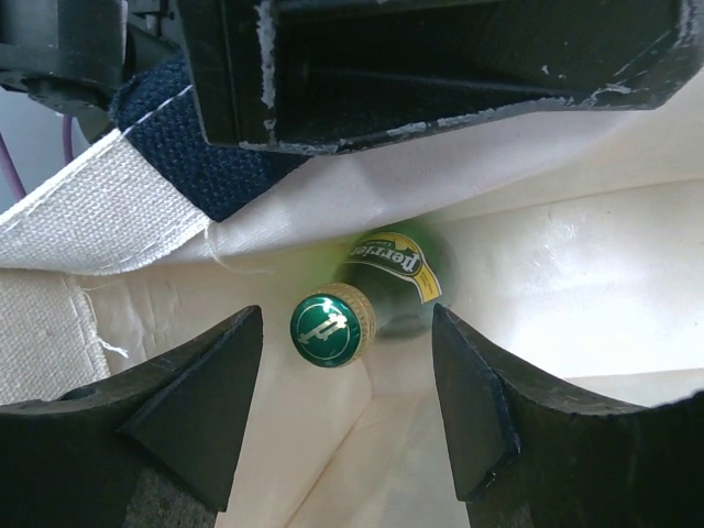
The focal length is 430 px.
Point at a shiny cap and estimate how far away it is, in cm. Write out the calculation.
Location: (333, 321)
Edge pixels: (296, 348), (370, 304)
Span in the image = sqrt((370 - 296)**2 + (348 - 304)**2) = 86 px
True span ~ 2.9 cm
Depth = focal length * true span / span in the image = 430 * 2.9 / 86 = 14.5 cm
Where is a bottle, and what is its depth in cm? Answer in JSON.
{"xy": [397, 270], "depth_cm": 19.3}
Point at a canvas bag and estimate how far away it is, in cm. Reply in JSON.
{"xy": [108, 252], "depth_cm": 9.4}
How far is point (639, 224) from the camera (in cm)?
27.4
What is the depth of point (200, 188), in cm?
9.1
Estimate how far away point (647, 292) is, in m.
0.277
